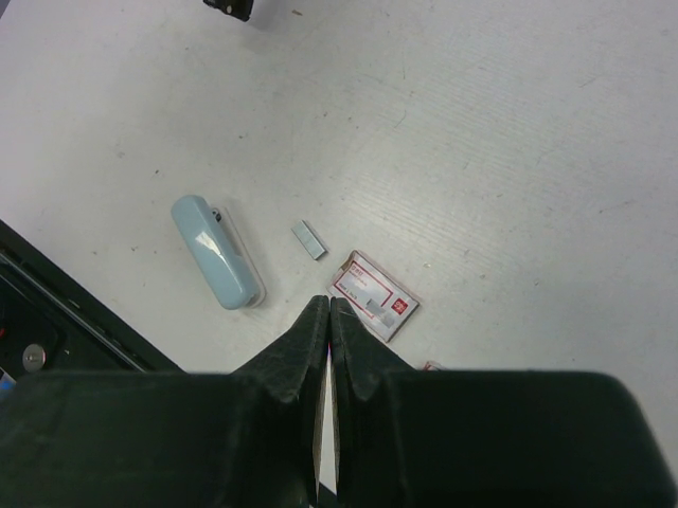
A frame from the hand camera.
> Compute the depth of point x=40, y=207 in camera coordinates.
45.9 cm
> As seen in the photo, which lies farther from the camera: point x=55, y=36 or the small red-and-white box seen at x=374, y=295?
Point x=55, y=36
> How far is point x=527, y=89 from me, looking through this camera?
32.6 cm
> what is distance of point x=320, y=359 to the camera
9.6 cm
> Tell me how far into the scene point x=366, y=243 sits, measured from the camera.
34.6 cm
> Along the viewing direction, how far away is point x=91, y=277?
42.5 cm
